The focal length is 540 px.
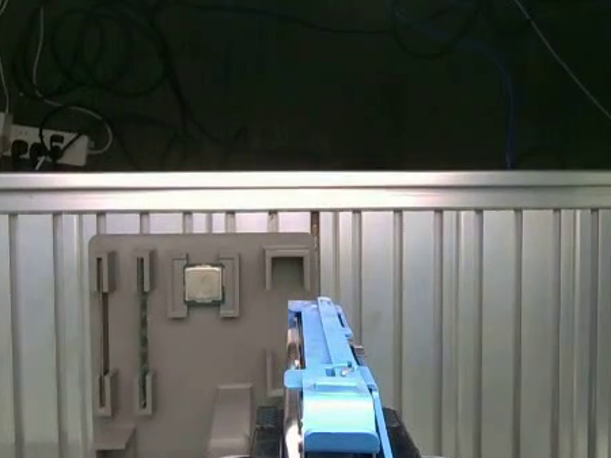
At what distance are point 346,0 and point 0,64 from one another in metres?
0.853

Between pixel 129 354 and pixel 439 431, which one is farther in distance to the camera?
pixel 439 431

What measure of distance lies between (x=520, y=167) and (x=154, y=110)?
0.934 m

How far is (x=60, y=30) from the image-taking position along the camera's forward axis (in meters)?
1.269

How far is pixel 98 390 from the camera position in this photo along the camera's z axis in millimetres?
468

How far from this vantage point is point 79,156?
1.271 metres

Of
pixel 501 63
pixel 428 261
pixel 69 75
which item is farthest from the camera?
pixel 501 63

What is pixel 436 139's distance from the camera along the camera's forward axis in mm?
1357

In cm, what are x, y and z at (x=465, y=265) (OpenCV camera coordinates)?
(15.4, 3.5, 52.2)

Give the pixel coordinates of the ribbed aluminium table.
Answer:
(515, 339)

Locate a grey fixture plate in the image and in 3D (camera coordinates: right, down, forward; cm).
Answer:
(158,349), at (-13.5, 11.1, 49.0)

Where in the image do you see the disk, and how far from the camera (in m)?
(326,359), 0.161 m

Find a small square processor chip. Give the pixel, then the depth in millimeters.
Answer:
[204,283], 481 millimeters

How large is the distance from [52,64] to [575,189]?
1.203 m

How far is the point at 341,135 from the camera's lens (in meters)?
1.332

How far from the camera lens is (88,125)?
1283 mm

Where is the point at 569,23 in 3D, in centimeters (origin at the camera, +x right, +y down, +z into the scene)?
(67.8, -52.7, 136.9)

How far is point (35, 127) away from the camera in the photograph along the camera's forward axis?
1275 millimetres

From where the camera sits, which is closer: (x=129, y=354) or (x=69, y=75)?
(x=129, y=354)

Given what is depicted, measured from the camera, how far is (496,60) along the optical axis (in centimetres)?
135.9

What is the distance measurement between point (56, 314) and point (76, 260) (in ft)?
0.177
